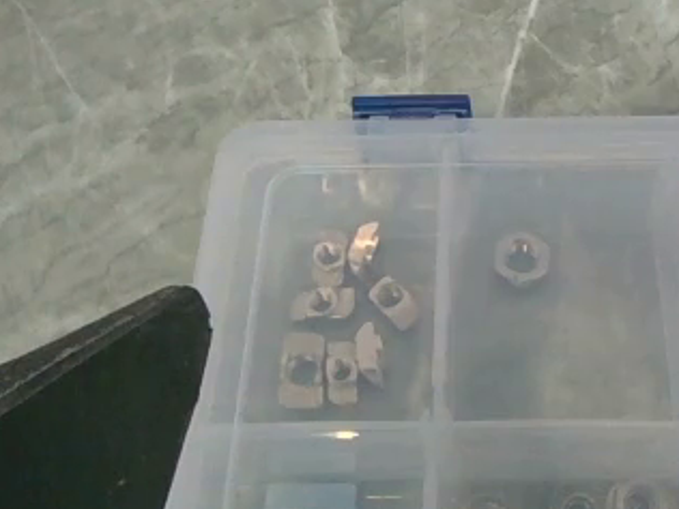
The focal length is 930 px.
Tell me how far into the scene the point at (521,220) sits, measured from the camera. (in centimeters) approximately 19.1 cm
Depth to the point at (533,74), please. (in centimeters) approximately 25.5 cm
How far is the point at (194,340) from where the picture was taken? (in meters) approximately 0.146 m
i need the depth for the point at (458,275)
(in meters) approximately 0.189 m
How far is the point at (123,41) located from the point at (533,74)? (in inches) approximately 4.7 in
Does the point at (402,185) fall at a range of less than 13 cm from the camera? no
